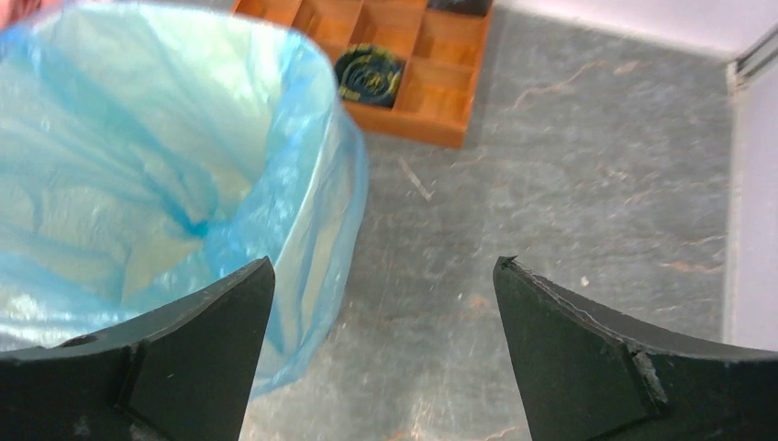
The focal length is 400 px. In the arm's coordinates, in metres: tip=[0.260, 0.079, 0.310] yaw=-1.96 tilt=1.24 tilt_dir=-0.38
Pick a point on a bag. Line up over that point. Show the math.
Bag: at (138, 138)
Where the gripper would land: (393, 333)
Error right in the image ≈ -0.193 m
Error up in the image ≈ 0.130 m
Image right, in the arm's axes = (cos(yaw), sin(yaw)) = (cos(-1.96), sin(-1.96)) = (-0.379, -0.925)
Image up, in the arm's axes = (-sin(yaw), cos(yaw)) = (0.925, -0.379)
Move = error right × image right + error up × image up = -0.193 × (-0.379, -0.925) + 0.130 × (0.925, -0.379) = (0.193, 0.129) m
Goal = tip + move = (0.260, 0.079) + (0.193, 0.129) = (0.453, 0.208) m
Length of the move = √(0.193² + 0.129²) = 0.232 m
Lined up already (within 0.02 m)? 0.232 ≥ 0.02, so no
